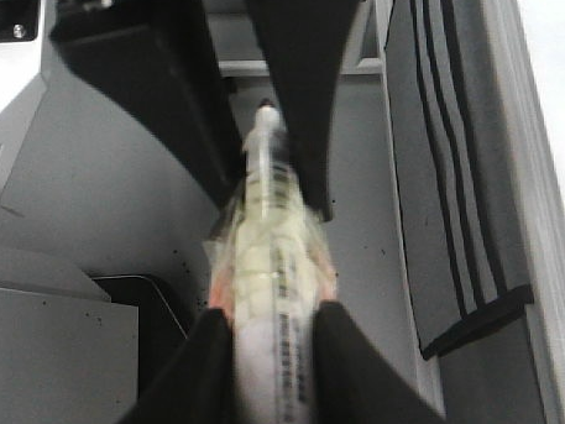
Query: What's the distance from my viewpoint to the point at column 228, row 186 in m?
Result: About 0.141 metres
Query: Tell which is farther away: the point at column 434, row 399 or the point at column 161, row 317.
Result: The point at column 161, row 317
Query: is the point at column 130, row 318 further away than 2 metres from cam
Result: Nope
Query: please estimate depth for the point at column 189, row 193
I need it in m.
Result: About 1.159 metres
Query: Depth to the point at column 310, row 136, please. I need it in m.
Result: About 0.132 metres
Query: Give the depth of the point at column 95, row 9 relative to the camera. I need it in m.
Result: About 0.108 metres
